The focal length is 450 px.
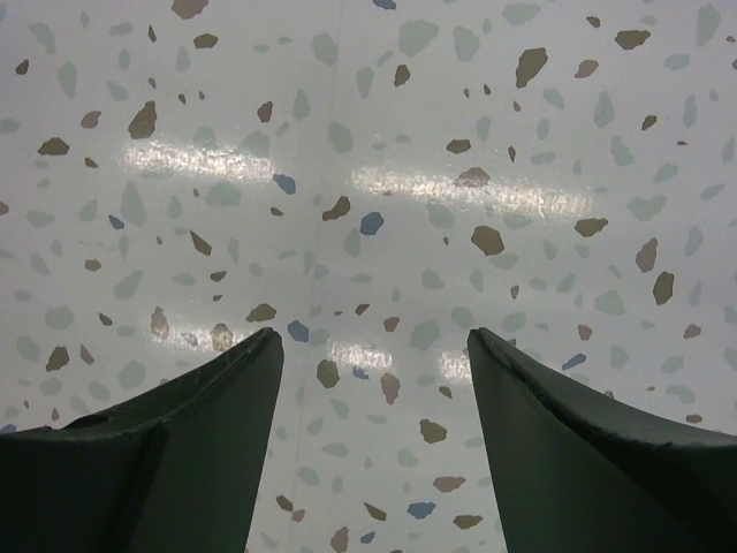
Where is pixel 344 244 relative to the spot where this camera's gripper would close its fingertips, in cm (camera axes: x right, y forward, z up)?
(-1.9, 12.8, 4.2)

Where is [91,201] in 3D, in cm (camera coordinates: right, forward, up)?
(-17.7, 27.7, 5.1)

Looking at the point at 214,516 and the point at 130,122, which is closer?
the point at 214,516

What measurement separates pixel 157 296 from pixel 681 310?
1.077ft

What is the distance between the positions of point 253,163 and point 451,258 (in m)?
0.133

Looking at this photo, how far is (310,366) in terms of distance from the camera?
29.0 centimetres

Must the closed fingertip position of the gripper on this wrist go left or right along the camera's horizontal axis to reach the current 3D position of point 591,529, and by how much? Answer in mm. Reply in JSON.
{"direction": "right", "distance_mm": 34}

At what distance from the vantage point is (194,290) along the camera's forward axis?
0.932 feet

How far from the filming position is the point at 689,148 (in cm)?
26.3

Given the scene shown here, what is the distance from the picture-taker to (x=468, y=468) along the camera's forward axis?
0.298 metres

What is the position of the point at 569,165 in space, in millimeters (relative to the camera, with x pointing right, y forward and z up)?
(113, 267, 70)

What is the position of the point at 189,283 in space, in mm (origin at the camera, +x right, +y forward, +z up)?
(-118, 283, 0)

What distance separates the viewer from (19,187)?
277 mm

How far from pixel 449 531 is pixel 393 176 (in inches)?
9.37

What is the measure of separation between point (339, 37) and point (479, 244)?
146 millimetres

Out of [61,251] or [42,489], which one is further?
[61,251]

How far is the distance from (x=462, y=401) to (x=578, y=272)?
0.356ft

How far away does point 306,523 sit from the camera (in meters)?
0.307

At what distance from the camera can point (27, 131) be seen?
27.1 centimetres

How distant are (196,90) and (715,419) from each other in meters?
0.384

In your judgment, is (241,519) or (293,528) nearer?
(241,519)

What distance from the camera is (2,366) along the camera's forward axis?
295mm

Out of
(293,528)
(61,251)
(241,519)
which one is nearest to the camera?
(241,519)

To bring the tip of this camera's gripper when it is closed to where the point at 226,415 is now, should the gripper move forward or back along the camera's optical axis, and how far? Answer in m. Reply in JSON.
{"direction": "back", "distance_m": 0.053}

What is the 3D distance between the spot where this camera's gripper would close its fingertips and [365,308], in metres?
0.134

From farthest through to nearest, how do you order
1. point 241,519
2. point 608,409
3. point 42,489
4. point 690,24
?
point 690,24
point 241,519
point 608,409
point 42,489

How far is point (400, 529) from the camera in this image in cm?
30.6
